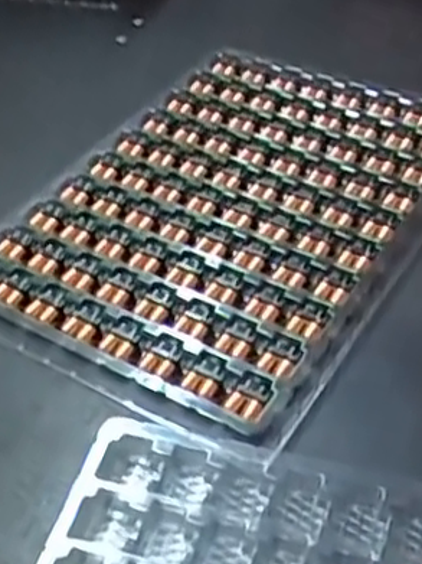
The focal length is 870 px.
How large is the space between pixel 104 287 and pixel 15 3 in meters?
0.51

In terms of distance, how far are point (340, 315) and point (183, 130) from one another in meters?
0.22

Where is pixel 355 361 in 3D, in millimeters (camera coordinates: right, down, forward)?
(80, 44, 483)

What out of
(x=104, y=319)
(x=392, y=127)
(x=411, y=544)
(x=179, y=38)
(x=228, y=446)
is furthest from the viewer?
(x=179, y=38)

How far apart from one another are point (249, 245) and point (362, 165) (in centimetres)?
11.3

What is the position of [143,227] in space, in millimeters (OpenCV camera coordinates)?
(-45, -36, 569)

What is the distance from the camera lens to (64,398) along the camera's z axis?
47.7cm

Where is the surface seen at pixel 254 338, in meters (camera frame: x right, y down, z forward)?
(0.024, 0.031, 0.488)

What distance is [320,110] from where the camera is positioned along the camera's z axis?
0.66 m

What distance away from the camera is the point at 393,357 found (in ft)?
1.59

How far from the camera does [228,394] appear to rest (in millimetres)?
461

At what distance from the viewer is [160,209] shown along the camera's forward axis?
58.1 centimetres

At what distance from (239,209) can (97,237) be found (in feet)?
0.32

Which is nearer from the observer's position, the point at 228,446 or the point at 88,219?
the point at 228,446

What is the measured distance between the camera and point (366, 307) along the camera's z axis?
0.51m

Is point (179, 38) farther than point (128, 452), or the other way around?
point (179, 38)

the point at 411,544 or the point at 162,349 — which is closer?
the point at 411,544

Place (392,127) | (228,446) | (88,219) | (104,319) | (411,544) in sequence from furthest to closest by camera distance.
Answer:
(392,127) → (88,219) → (104,319) → (228,446) → (411,544)

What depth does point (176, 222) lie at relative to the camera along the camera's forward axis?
0.57 meters

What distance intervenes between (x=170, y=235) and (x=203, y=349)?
0.11 m

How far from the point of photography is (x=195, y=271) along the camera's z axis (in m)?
0.53

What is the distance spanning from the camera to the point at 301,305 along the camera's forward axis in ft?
1.65

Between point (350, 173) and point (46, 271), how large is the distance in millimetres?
217
